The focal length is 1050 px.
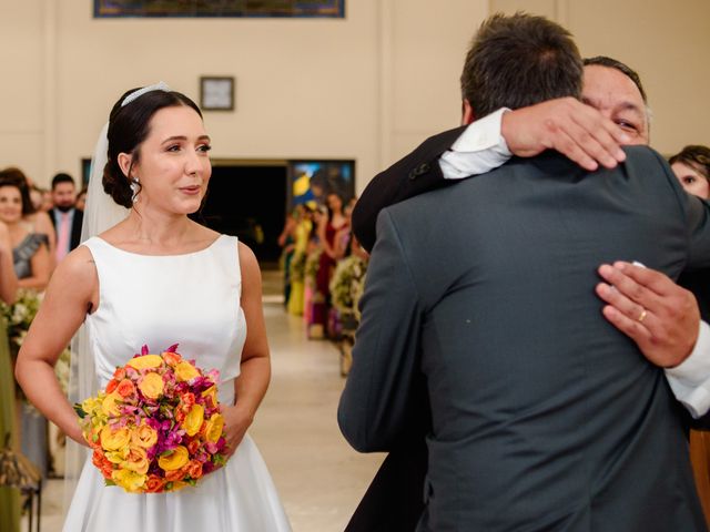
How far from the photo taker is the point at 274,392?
1019 centimetres

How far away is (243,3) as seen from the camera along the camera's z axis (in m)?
17.4

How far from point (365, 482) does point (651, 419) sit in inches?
202

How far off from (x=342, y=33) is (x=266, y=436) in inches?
420

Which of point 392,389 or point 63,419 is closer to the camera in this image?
point 392,389

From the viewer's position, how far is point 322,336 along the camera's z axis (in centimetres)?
1480

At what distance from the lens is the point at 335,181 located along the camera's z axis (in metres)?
17.7

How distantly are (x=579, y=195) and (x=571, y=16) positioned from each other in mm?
17187

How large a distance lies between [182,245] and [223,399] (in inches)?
19.1

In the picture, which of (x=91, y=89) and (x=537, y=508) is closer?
(x=537, y=508)

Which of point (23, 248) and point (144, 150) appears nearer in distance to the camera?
point (144, 150)

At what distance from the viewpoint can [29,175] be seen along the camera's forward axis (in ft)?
56.2

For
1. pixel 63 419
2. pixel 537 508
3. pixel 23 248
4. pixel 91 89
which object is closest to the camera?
pixel 537 508

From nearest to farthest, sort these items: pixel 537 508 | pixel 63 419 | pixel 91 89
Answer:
pixel 537 508, pixel 63 419, pixel 91 89

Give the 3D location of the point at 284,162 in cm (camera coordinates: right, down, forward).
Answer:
(-124, -183, 1842)

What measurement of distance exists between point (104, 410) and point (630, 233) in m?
1.45

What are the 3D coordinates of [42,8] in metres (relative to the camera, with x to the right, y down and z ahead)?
(-5.12, -4.23, 17.14)

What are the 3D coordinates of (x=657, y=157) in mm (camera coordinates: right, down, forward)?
(541, -194, 1873)

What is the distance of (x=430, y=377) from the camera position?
187 cm

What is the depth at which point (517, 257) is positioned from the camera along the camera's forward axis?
1.77 meters

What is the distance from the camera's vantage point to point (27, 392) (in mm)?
3000

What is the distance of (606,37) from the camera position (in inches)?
717

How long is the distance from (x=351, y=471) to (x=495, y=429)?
5469mm
